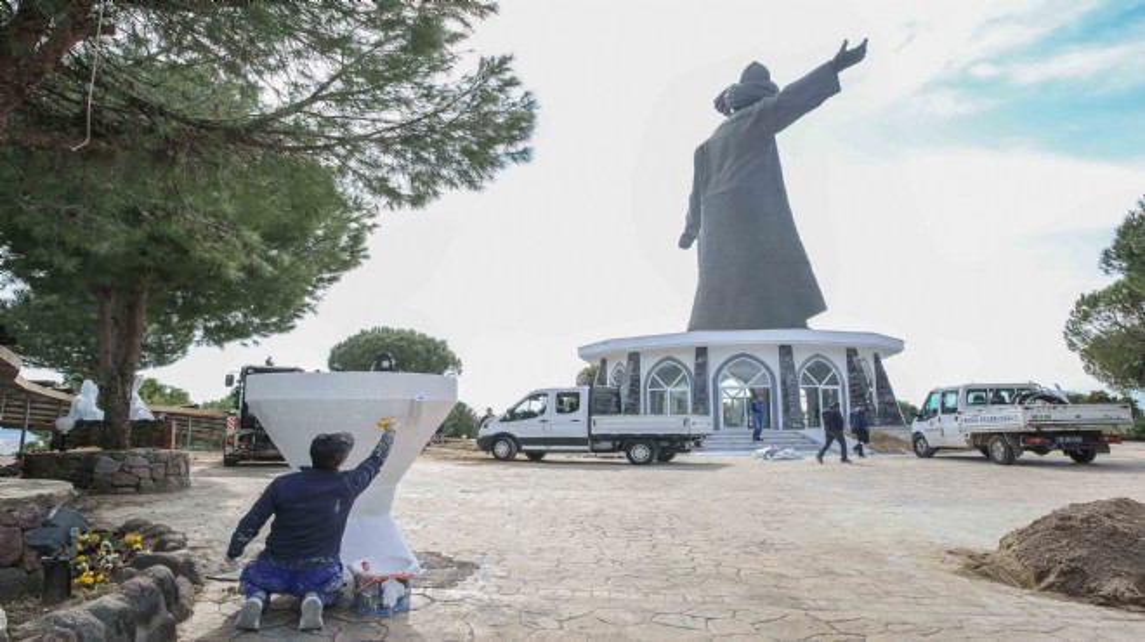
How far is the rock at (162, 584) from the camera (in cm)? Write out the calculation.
Endpoints: (145, 568), (174, 607)
Actual size ≈ 24.2 cm
Apparent size = sqrt((174 - 145)^2 + (607 - 568)^2) = 49 px
Focal length ≈ 720 px
Depth = focal length * actual size / apparent size = 720 * 24.2 / 49 = 355.6 cm
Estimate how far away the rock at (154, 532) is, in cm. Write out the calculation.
Endpoints: (137, 530), (176, 532)
Actual size ≈ 29.6 cm
Apparent size = sqrt((176 - 137)^2 + (532 - 530)^2) = 39 px
Depth = focal length * actual size / apparent size = 720 * 29.6 / 39 = 546.5 cm
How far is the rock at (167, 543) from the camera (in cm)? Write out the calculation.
Endpoints: (153, 542), (187, 542)
Actual size ≈ 24.3 cm
Apparent size = 187 - 153 = 34 px
Depth = focal length * actual size / apparent size = 720 * 24.3 / 34 = 514.6 cm
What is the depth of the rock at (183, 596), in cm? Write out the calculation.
Endpoints: (184, 577), (181, 622)
Actual size ≈ 23.5 cm
Apparent size = sqrt((184 - 181)^2 + (622 - 577)^2) = 45 px
Depth = focal length * actual size / apparent size = 720 * 23.5 / 45 = 376.0 cm
